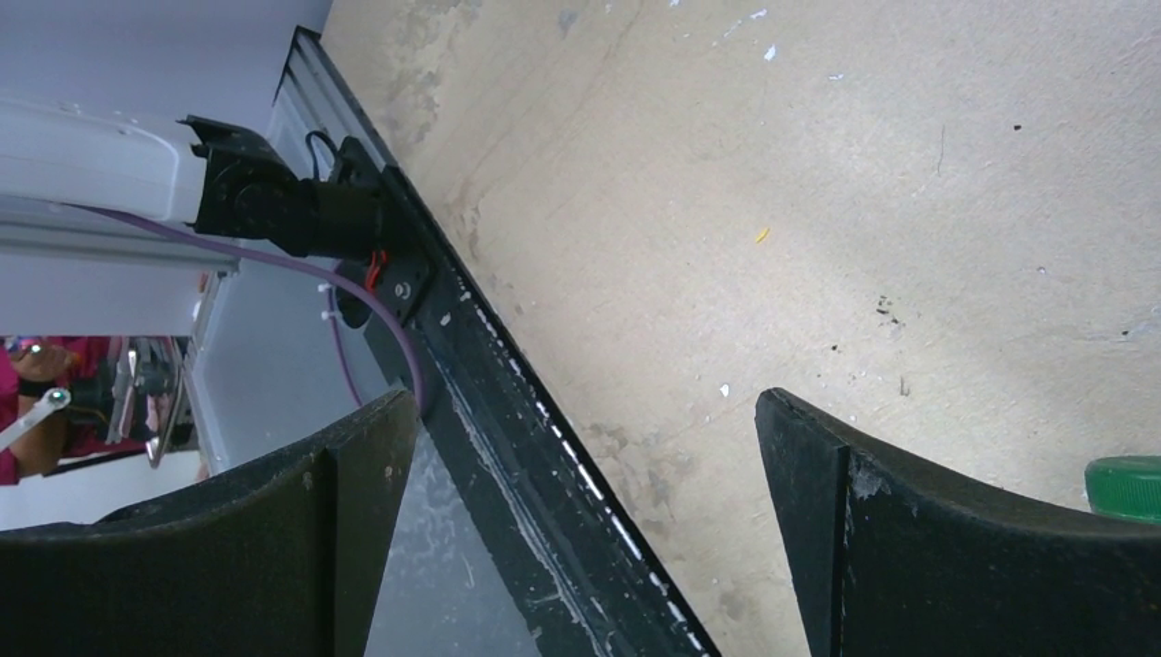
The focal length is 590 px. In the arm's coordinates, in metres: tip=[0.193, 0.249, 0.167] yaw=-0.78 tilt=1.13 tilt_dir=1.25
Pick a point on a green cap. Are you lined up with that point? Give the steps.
Green cap: at (1123, 478)
Where the gripper would land if lowered vertically: (828, 383)
Gap right in the image ≈ 0.100 m
Gap up in the image ≈ -0.024 m
Image right, in the arm's axes = (cos(yaw), sin(yaw)) = (cos(-0.78), sin(-0.78)) = (0.711, -0.703)
Image up, in the arm's axes = (-sin(yaw), cos(yaw)) = (0.703, 0.711)
Move = gap right · image right + gap up · image up = 0.100 · (0.711, -0.703) + (-0.024) · (0.703, 0.711) = (0.054, -0.087) m
New position = tip + move = (0.193, 0.249) + (0.054, -0.087) = (0.247, 0.162) m
Distance to move = √(0.054² + (-0.087)²) = 0.102 m
Lined up (within 0.02 m)? 0.102 ≥ 0.02, so no
